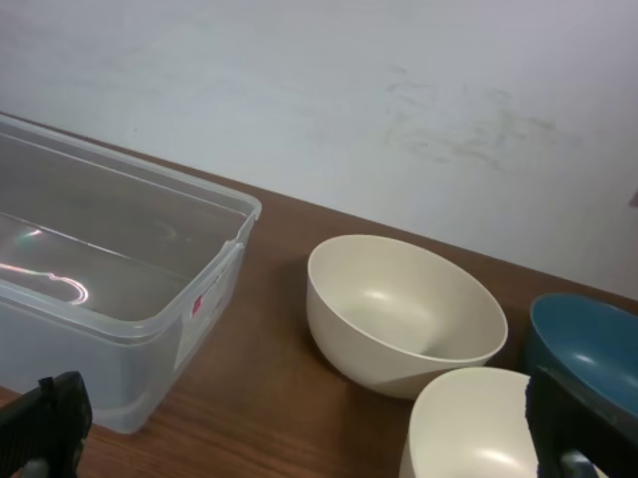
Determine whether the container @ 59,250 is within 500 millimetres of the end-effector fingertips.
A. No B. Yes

B

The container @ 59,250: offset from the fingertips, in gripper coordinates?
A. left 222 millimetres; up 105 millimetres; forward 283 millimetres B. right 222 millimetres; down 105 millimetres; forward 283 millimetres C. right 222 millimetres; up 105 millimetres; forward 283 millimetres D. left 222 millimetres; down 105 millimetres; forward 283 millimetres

D

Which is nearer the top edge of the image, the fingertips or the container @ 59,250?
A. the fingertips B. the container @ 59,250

B

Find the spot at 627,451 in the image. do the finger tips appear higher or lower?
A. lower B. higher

B

